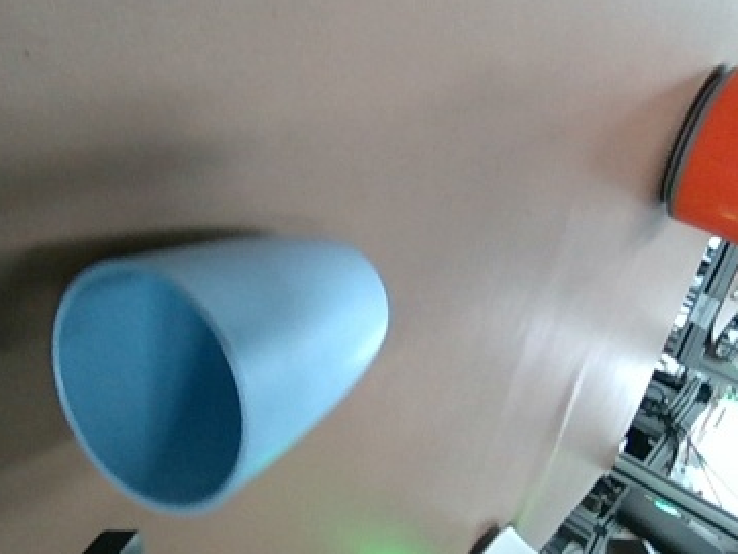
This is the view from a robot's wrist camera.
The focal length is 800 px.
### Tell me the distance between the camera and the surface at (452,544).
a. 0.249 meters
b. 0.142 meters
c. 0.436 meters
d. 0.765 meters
d

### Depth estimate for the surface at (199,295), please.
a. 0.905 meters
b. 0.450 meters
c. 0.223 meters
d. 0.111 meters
c

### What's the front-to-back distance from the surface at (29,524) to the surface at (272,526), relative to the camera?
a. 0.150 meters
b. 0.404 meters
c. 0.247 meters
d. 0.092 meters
a

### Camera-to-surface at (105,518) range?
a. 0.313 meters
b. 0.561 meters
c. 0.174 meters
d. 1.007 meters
a

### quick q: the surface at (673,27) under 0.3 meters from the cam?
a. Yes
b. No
b

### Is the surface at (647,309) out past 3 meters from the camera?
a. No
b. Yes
a

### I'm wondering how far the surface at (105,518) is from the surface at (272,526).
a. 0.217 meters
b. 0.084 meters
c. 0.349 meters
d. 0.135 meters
d

